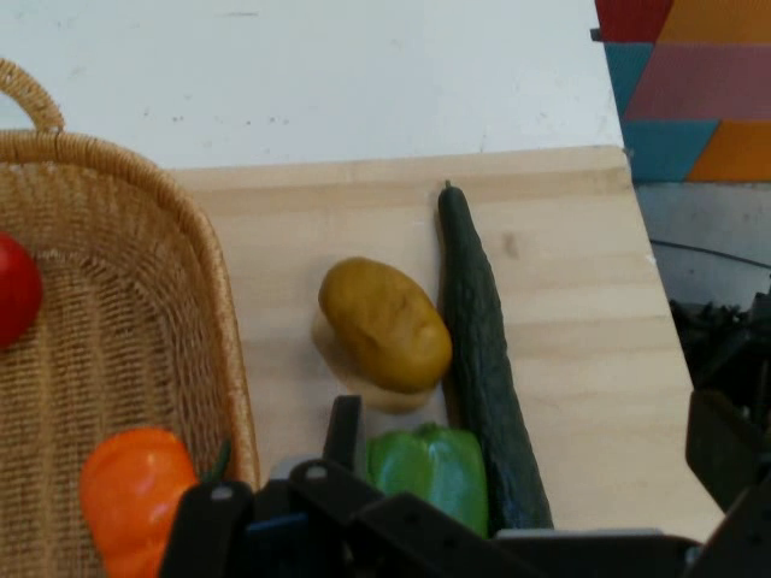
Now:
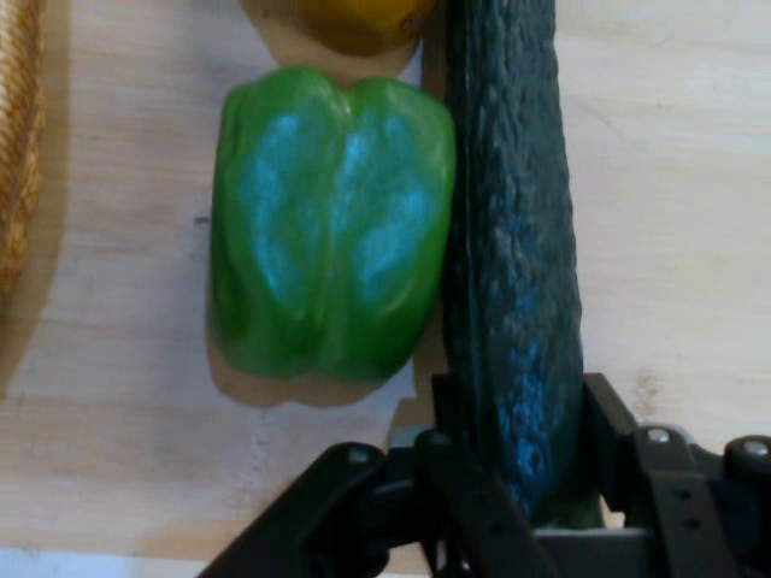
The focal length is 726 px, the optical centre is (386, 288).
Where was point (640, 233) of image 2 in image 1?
[592, 474]
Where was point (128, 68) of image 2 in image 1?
[272, 420]
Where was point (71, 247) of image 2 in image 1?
hidden
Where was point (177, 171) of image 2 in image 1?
hidden
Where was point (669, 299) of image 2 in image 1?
[618, 514]
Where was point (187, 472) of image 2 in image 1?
out of view
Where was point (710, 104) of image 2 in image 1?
[616, 386]
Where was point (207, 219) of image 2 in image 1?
hidden
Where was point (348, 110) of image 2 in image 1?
[421, 449]
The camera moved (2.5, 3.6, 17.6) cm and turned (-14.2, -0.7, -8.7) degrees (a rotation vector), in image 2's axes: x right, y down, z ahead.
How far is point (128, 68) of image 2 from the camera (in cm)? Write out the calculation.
Same point in image 1: (272, 420)
Lens distortion: small
Without the rotation = (272, 420) rotated by (14.2, 0.7, 8.7) degrees = (277, 221)
Disparity in y = 221 − 68 = 153 px
Pixels from centre = 221 − 288 = -67 px
Depth = (focal length × move down − pixels from centre × move ahead) / disparity = (726 × 3.6 − (-67) × 17.6) / 153 = (2613.6 − (-1179.2)) / 153 = 3792.8 / 153 = 24.8 cm
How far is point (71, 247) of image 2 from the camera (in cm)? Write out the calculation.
Same point in image 1: hidden, so can't triangulate
Estimated depth ≈ 23.8 cm
